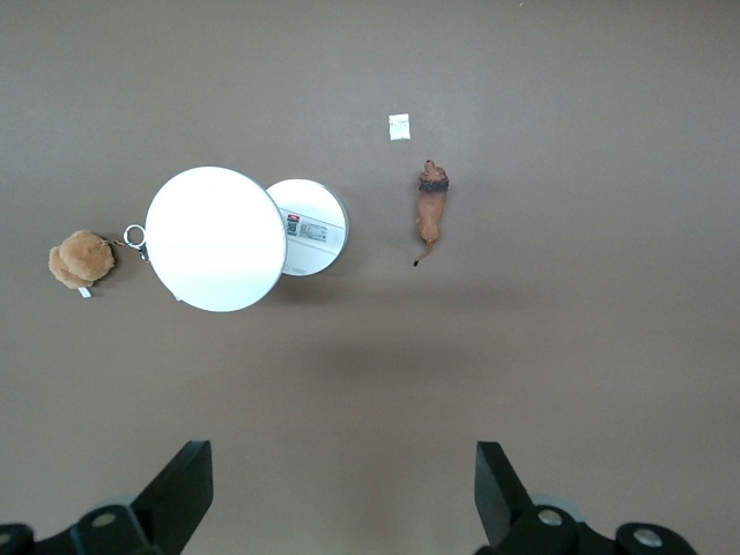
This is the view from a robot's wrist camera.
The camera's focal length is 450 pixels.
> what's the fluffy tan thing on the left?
It looks like a fluffy pom-pom or small plush keychain with a metal ring.
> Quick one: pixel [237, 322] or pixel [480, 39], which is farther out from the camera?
pixel [237, 322]
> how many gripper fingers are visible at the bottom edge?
Two.
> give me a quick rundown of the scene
A plain grey-brown surface with a few items spread across its upper half, and dark gripper parts at the bottom. On the left, a fuzzy tan keychain sits next to two overlapping white discs, one with a printed label. To the right are a small pale square scrap and a brown animal figurine with a dark band around its neck.
